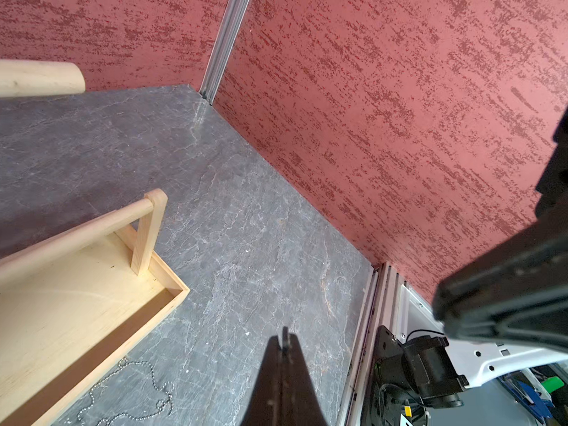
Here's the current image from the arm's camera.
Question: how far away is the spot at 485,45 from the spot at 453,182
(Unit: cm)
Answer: About 25.1cm apart.

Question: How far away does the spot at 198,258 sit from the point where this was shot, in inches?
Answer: Depth: 15.8in.

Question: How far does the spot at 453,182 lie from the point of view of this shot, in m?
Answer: Depth: 0.553m.

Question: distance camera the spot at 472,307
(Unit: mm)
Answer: 69mm.

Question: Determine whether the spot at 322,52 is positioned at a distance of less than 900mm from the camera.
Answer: yep

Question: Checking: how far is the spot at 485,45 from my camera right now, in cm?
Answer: Around 44.3cm.

